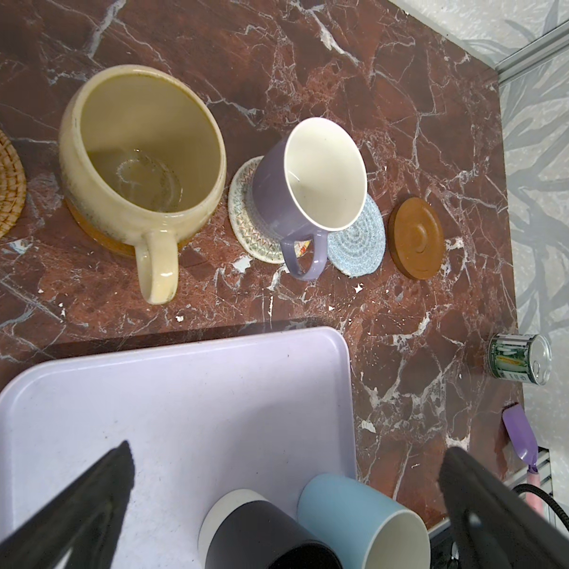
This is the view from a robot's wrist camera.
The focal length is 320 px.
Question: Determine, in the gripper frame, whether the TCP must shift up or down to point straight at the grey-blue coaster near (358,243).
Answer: In the gripper frame, pointing straight at the grey-blue coaster near (358,243) requires the gripper to move down.

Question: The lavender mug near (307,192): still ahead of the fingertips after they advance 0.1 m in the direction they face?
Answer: yes

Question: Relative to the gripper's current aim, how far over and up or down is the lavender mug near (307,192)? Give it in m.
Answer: To center the lavender mug near (307,192) on the tool axis, the gripper moves 0.025 m right and 0.015 m up.

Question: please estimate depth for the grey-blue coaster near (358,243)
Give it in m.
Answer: In camera coordinates, the grey-blue coaster near (358,243) has a depth of 0.394 m.

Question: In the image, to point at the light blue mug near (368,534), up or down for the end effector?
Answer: In this camera frame, the fingers aim at the light blue mug near (368,534) once they move down.

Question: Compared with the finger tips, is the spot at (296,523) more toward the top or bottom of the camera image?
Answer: The spot at (296,523) is closer to the bottom edge than the finger tips.

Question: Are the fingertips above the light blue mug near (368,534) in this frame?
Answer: Yes.

